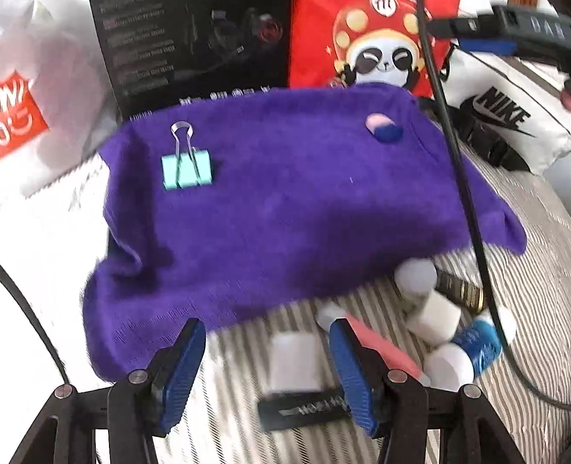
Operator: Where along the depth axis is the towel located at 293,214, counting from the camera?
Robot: Approx. 20.8 centimeters.
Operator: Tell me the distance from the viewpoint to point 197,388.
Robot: Approx. 13.6 centimeters.
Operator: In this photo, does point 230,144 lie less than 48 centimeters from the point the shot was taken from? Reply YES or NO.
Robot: YES.
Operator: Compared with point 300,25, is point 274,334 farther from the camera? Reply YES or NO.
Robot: NO.
